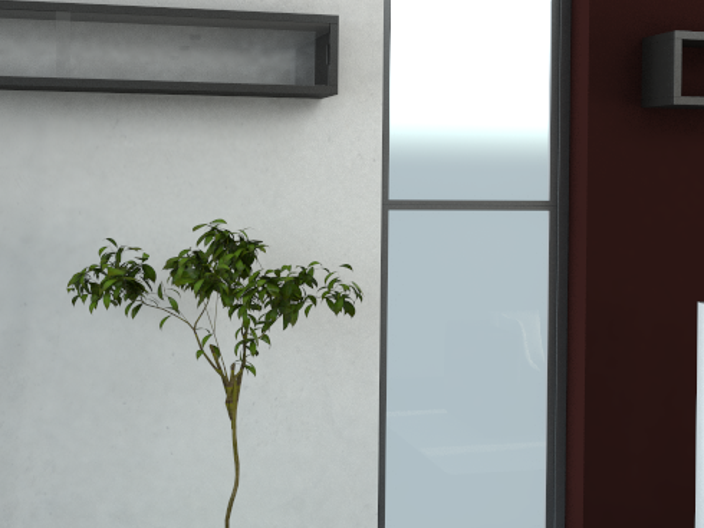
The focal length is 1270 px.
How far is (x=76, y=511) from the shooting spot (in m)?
5.00

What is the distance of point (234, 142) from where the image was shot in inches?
198

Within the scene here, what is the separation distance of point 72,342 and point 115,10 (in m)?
1.27

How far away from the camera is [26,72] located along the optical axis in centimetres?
455

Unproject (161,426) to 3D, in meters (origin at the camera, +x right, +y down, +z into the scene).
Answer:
(-0.73, 0.63, 5.05)

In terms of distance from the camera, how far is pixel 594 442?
5.45 metres

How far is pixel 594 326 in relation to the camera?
5412 millimetres

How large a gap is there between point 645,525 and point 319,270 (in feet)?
5.99

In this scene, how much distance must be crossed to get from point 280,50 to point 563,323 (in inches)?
71.6

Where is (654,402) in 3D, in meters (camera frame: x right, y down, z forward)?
(1.31, 0.60, 5.50)

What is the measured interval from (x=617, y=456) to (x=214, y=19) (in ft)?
8.26

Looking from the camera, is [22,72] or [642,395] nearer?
[22,72]

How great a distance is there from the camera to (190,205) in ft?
16.4

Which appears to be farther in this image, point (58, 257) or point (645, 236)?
point (645, 236)

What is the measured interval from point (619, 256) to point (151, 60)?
2150mm

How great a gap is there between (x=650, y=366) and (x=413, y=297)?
3.51 ft

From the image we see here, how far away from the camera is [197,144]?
16.4 feet

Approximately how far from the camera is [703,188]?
5479 millimetres

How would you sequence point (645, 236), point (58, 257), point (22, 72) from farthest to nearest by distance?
point (645, 236)
point (58, 257)
point (22, 72)

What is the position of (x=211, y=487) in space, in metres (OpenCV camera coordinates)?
(-0.54, 0.87, 5.10)

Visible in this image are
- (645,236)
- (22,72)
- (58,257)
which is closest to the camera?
(22,72)

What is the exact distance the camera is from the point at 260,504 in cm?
515
